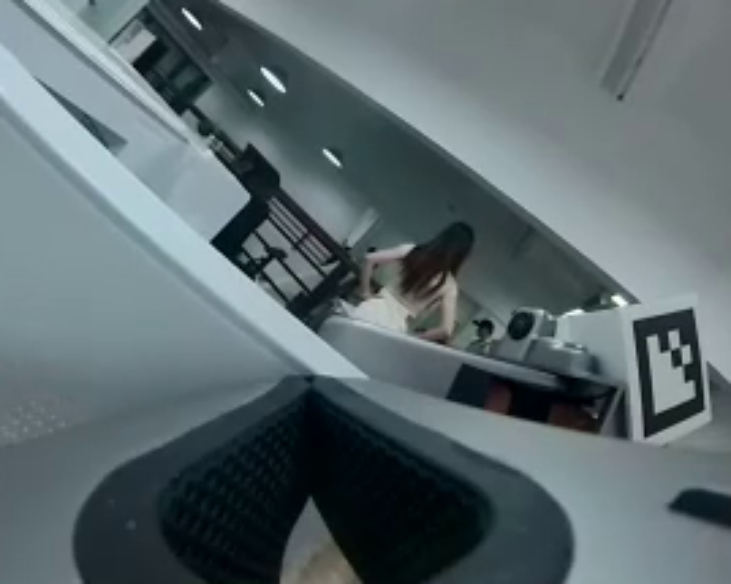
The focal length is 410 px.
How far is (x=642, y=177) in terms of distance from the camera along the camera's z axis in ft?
9.588

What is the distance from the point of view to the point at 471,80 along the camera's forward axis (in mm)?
3196

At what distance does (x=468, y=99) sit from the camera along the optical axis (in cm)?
321.6

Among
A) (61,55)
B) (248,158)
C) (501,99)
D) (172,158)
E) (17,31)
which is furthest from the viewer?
(501,99)

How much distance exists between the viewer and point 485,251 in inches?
226.93

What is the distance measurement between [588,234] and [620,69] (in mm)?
1271

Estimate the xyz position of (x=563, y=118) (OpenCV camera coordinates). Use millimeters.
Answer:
(1667, -1332, 3038)

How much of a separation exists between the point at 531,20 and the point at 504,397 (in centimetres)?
376.8

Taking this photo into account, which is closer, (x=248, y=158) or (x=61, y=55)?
(x=61, y=55)

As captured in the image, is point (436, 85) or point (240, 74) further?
point (240, 74)

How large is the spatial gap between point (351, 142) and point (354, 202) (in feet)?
2.742

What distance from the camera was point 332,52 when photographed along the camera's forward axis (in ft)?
11.313

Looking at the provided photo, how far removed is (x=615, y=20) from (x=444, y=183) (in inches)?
122.22

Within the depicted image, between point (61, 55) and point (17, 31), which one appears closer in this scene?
point (17, 31)

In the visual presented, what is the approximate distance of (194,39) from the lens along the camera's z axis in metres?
4.707

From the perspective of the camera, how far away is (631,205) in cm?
297.3

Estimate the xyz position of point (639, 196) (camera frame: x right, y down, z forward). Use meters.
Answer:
(2.182, -0.636, 2.951)

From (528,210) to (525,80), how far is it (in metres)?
1.115

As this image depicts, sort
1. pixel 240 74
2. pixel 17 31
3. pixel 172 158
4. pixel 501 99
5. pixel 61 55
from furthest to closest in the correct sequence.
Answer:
1. pixel 240 74
2. pixel 501 99
3. pixel 172 158
4. pixel 61 55
5. pixel 17 31

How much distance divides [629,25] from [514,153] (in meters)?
1.288

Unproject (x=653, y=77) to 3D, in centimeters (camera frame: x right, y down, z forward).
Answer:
(216.2, -140.7, 245.2)

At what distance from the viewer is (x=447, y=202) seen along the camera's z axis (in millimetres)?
5346

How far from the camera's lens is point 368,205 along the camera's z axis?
5.529m
